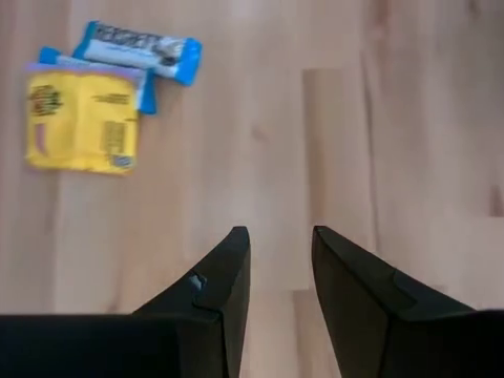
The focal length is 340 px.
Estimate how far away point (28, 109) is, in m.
0.242
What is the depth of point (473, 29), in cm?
24.7
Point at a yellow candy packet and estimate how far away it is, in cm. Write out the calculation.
Position in the image: (82, 99)
Edge pixels: (28, 117), (136, 121)
Span in the image = sqrt((136 - 28)^2 + (121 - 117)^2) = 108 px
Actual span ≈ 7.7 cm
Depth = focal length * actual span / span in the image = 340 * 7.7 / 108 = 24.2 cm
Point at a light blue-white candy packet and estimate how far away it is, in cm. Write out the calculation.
Position in the image: (112, 45)
Edge pixels: (84, 35), (199, 64)
Span in the image = sqrt((199 - 84)^2 + (64 - 35)^2) = 119 px
Actual span ≈ 8.8 cm
Depth = focal length * actual span / span in the image = 340 * 8.8 / 119 = 25.1 cm
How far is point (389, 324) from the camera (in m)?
0.061
